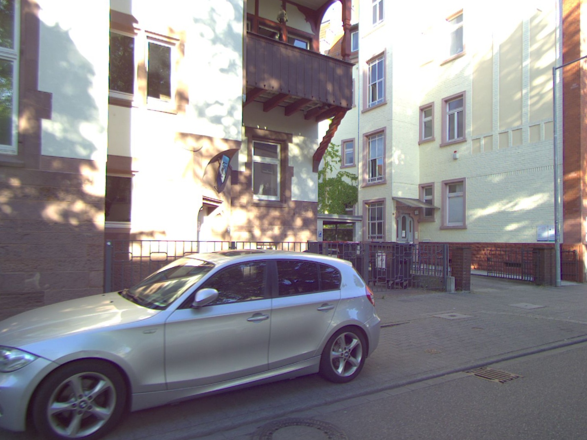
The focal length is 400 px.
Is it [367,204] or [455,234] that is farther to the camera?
[367,204]

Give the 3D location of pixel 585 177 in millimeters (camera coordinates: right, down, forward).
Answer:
(11057, -1548, 15695)

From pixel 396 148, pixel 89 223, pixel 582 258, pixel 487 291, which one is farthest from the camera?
pixel 396 148

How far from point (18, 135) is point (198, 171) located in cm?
382

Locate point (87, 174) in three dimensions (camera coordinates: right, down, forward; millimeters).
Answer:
(-3341, -705, 6400)

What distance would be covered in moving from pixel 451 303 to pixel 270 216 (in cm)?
564

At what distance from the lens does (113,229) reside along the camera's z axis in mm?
8161

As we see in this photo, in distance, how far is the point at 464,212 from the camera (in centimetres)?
1915

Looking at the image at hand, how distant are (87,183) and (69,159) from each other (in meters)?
0.43

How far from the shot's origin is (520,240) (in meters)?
16.9

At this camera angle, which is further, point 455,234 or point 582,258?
point 455,234

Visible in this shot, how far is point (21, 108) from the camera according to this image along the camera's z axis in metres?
5.92

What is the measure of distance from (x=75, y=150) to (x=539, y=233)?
16.7 meters

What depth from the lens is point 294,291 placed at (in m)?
4.47

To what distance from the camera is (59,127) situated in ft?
20.4

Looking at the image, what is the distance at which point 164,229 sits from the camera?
8.72 metres

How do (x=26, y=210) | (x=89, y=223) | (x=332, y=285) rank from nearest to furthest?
(x=332, y=285), (x=26, y=210), (x=89, y=223)

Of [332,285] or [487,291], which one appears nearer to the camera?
[332,285]

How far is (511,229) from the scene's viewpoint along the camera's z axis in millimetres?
17285

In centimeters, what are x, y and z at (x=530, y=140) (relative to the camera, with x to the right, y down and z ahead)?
(966, -310, 1680)

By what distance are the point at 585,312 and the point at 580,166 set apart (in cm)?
939

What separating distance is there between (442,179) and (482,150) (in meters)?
2.32

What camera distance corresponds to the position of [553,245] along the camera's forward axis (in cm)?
1368
